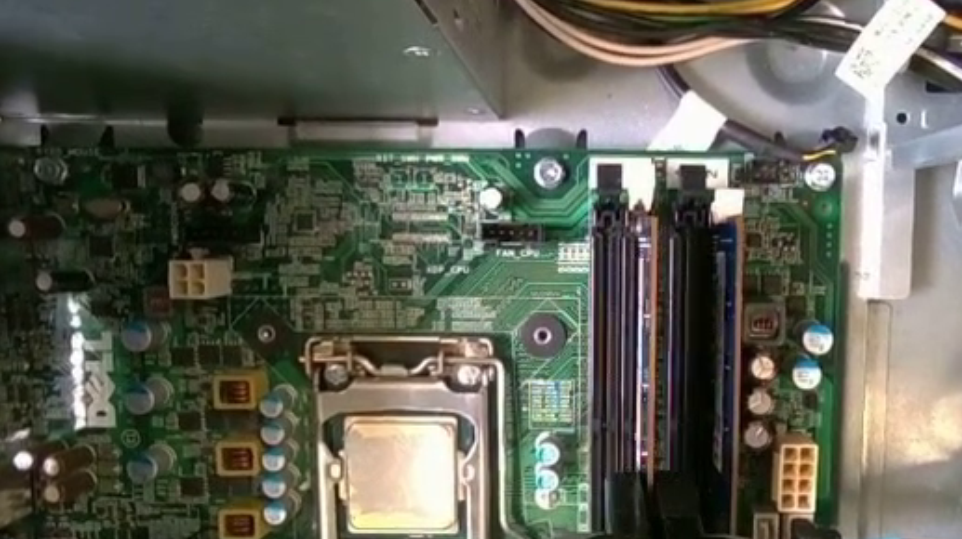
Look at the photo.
Tell me how wide the processor socket at (399,487) is.
(A) 3.0 cm
(B) 11.0 cm
(C) 4.7 cm
(D) 7.2 cm
Answer: (A)
